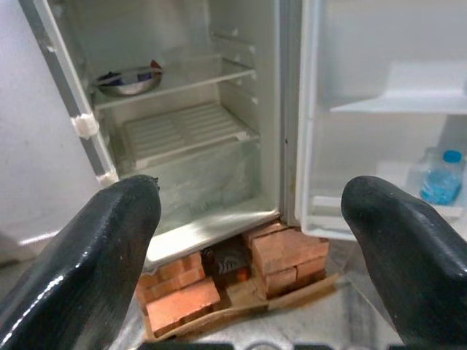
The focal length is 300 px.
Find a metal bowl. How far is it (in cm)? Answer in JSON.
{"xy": [129, 79], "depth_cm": 64.1}
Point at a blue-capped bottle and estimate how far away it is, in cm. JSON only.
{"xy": [438, 180], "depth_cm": 63.1}
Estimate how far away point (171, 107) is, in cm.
93.3
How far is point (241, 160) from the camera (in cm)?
85.1
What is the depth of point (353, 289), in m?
0.93
